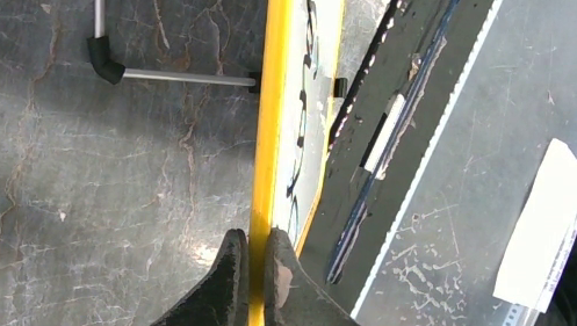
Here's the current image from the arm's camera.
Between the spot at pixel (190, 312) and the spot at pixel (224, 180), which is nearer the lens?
the spot at pixel (190, 312)
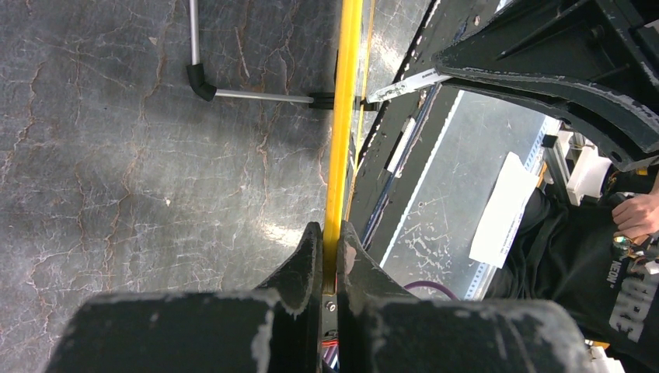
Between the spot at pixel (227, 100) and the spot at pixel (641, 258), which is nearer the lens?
the spot at pixel (227, 100)
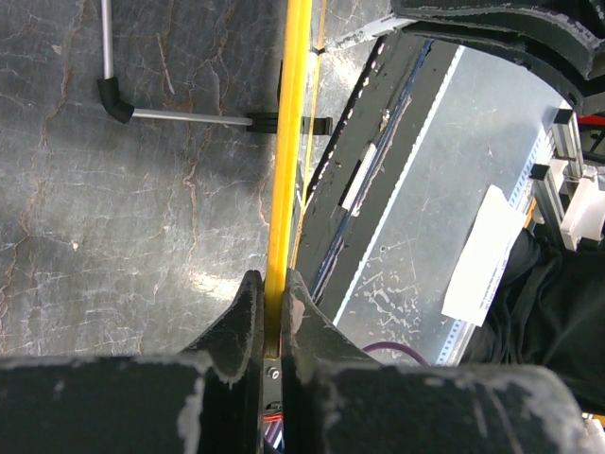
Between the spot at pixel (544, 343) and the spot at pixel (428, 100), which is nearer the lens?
the spot at pixel (428, 100)
